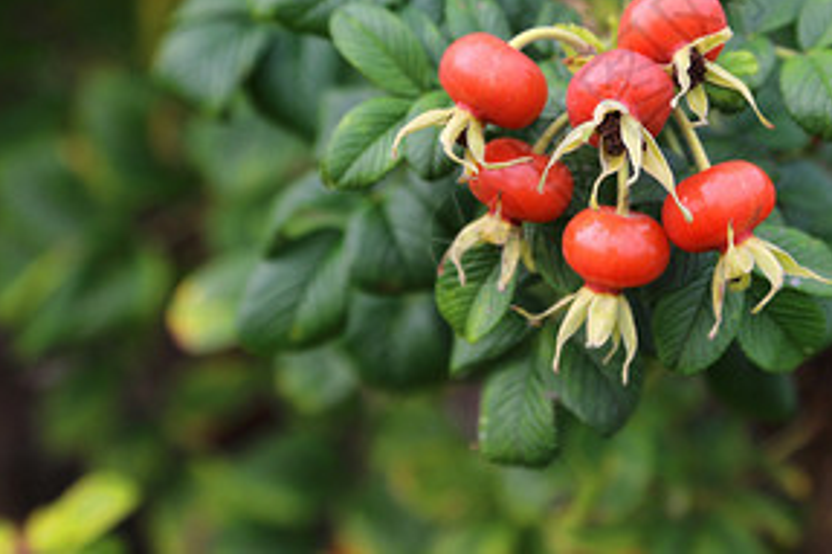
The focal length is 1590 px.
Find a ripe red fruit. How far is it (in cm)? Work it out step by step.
Pixel: (720, 207)
Edges: (668, 233), (769, 181)
Apparent span = sqrt((769 - 668)^2 + (233 - 181)^2) = 114 px
Actual span ≈ 2.2 cm
Depth = focal length * actual span / apparent span = 1590 * 2.2 / 114 = 30.7 cm
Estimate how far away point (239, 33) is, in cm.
43.6
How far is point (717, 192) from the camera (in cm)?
30.5
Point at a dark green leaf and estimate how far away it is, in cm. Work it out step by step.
Pixel: (297, 294)
Edges: (250, 346), (340, 245)
Apparent span = sqrt((340 - 250)^2 + (346 - 245)^2) = 135 px
Actual span ≈ 3.4 cm
Depth = focal length * actual span / apparent span = 1590 * 3.4 / 135 = 40.0 cm
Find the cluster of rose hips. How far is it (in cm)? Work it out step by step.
Pixel: (624, 152)
Edges: (476, 33), (763, 306)
Apparent span = sqrt((763 - 476)^2 + (306 - 33)^2) = 396 px
Actual span ≈ 7.6 cm
Depth = focal length * actual span / apparent span = 1590 * 7.6 / 396 = 30.5 cm
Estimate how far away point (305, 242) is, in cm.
40.6
